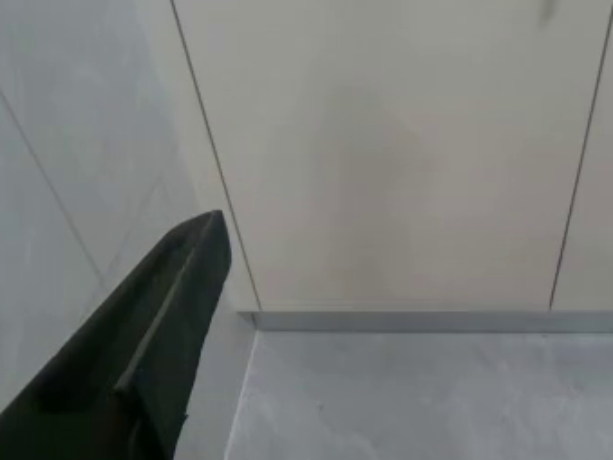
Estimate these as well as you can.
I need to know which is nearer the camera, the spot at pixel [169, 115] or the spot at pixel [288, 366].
The spot at pixel [169, 115]
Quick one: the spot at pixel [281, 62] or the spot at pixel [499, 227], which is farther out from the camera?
The spot at pixel [499, 227]
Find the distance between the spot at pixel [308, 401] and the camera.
86 centimeters
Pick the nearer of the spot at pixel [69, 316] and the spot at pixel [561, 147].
The spot at pixel [69, 316]
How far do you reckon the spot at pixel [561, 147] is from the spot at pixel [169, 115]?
42 centimeters
